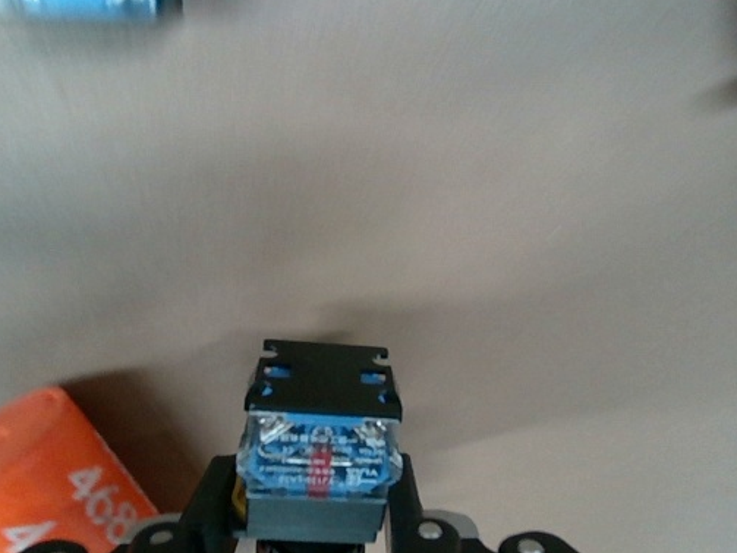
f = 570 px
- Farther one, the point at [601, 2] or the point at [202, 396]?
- The point at [202, 396] is further away.
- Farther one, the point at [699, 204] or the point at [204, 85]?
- The point at [699, 204] is further away.
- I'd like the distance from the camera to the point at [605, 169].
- Roughly 156mm.
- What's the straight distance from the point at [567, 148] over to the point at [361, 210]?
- Around 58mm.
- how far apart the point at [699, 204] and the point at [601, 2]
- About 63mm.
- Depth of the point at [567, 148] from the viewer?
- That's 154mm.
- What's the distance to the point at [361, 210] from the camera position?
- I'd estimate 156mm.
